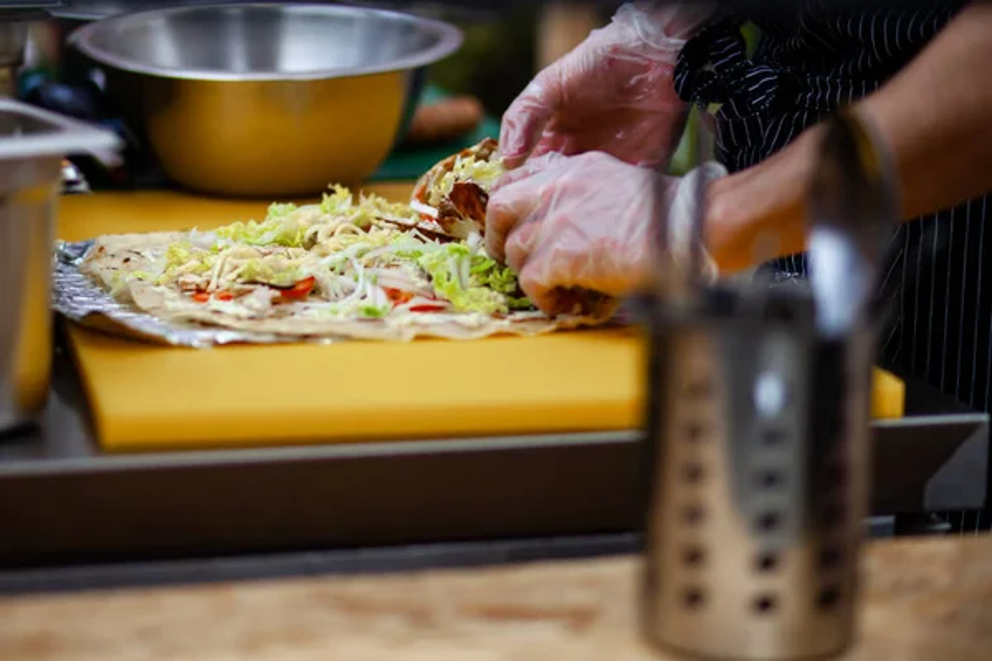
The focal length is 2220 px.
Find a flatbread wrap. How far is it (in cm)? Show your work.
Position in the image: (343, 265)
Edges: (85, 270), (615, 304)
Span in the image = sqrt((615 - 85)**2 + (304 - 270)**2) = 531 px
Actual span ~ 32.9 cm
Depth = focal length * actual span / span in the image = 2220 * 32.9 / 531 = 137.5 cm
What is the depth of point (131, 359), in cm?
124.5
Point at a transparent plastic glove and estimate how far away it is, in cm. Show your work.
Position in the image: (586, 225)
Edges: (486, 242), (724, 174)
Span in the image = sqrt((724 - 486)**2 + (242 - 174)**2) = 248 px
Actual span ~ 14.5 cm
Depth = focal length * actual span / span in the image = 2220 * 14.5 / 248 = 129.8 cm
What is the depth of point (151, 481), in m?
1.113
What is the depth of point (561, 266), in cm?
128.8
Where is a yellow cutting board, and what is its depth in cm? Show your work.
Position in the image: (338, 369)
Edges: (73, 342), (900, 408)
Span in the image = sqrt((900 - 73)**2 + (408 - 342)**2) = 830 px
Actual span ~ 44.8 cm
Depth = focal length * actual span / span in the image = 2220 * 44.8 / 830 = 119.8 cm
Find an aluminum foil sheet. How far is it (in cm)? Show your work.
Position in the image: (128, 318)
Edges: (55, 285), (336, 341)
Span in the image = sqrt((336 - 55)**2 + (341 - 285)**2) = 287 px
Actual span ~ 16.9 cm
Depth = focal length * actual span / span in the image = 2220 * 16.9 / 287 = 130.7 cm
